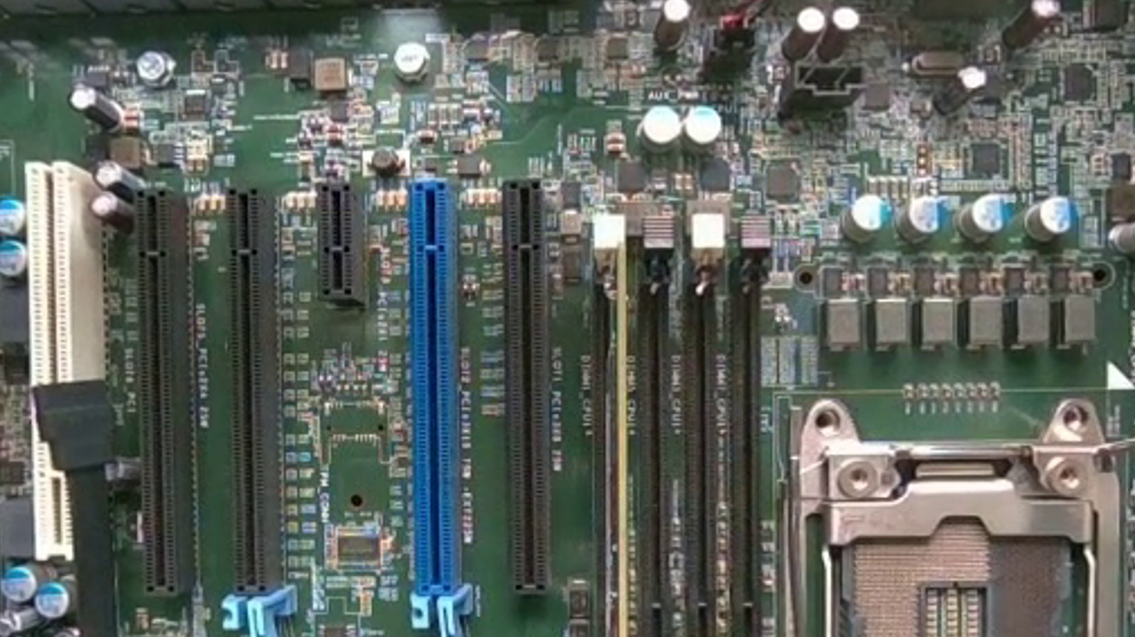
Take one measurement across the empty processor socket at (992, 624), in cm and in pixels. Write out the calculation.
True size ≈ 6.9 cm
Opposite edges: (814, 624), (1120, 624)
Size in pixels = 1120 − 814 = 306 px
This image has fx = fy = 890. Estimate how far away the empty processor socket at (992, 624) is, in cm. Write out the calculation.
Depth = focal length × true size / size in pixels = 890 × 6.9 / 306 = 20.1 cm
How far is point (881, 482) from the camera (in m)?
0.197
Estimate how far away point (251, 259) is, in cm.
19.5
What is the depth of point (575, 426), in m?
0.201
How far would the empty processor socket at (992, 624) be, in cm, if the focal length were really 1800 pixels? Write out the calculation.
Depth = focal length × true size / size in pixels = 1800 × 6.9 / 306 = 40.6 cm
